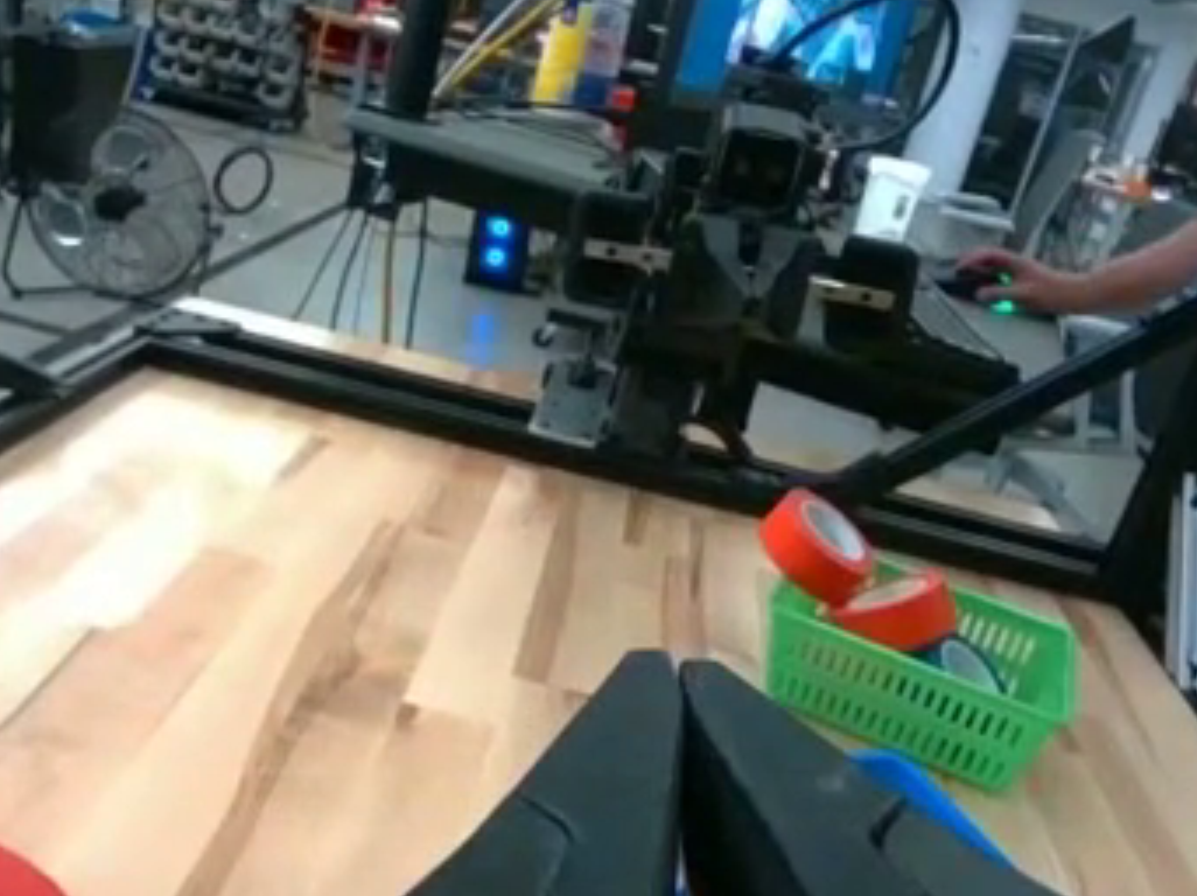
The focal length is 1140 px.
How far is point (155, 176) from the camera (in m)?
3.590
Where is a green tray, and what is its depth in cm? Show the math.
Position in the image: (848, 684)
Edge pixels: (772, 618), (1066, 720)
Apparent size = √((1066 − 772)² + (720 − 618)²) = 311 px
True size ≈ 16.1 cm
Depth = focal length × true size / apparent size = 1140 × 16.1 / 311 = 59.0 cm
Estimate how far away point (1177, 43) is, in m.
3.706
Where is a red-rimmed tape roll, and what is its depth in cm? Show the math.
Position in the image: (817, 547)
Edge pixels: (777, 507), (858, 589)
Apparent size = √((858 − 777)² + (589 − 507)²) = 115 px
True size ≈ 6.6 cm
Depth = focal length × true size / apparent size = 1140 × 6.6 / 115 = 65.4 cm
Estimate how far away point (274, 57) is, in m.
4.096
